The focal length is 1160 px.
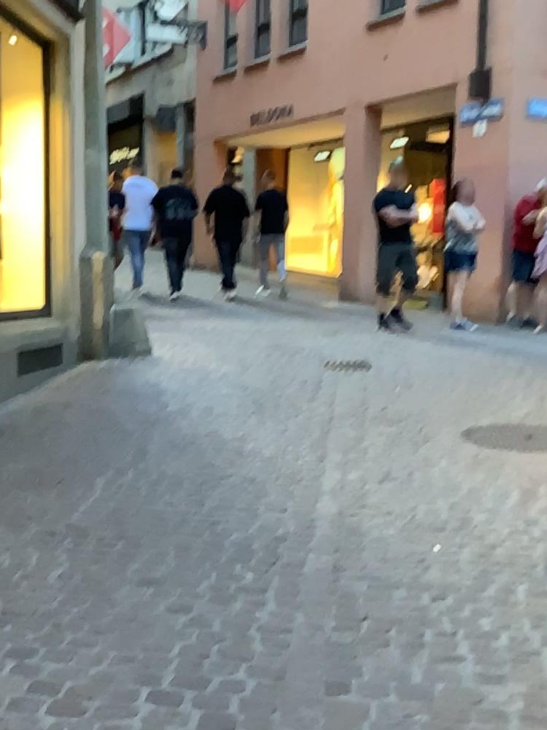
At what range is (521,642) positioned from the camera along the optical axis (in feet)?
10.7

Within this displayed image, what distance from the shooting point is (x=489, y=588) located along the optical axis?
3701 millimetres

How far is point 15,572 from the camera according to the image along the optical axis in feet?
12.3

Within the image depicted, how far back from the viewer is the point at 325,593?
3659 mm

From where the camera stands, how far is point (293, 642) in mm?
3258

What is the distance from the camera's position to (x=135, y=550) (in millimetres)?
4049
